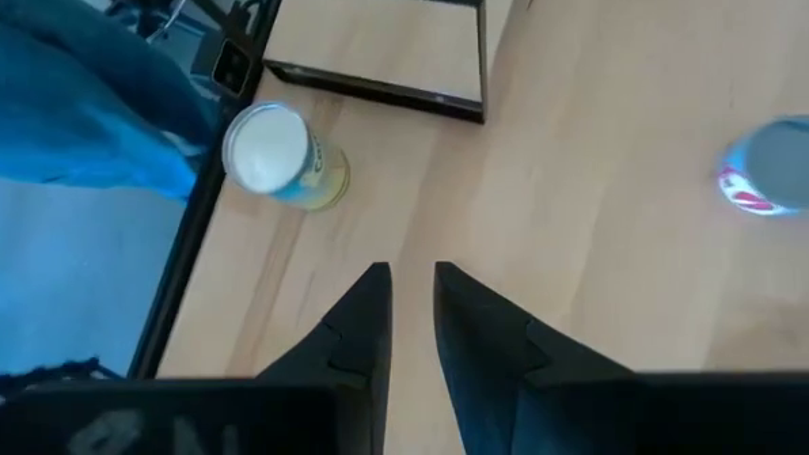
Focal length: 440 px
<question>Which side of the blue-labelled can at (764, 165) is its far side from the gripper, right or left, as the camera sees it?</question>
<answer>right</answer>
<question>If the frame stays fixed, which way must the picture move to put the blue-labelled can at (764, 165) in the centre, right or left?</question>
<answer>left</answer>
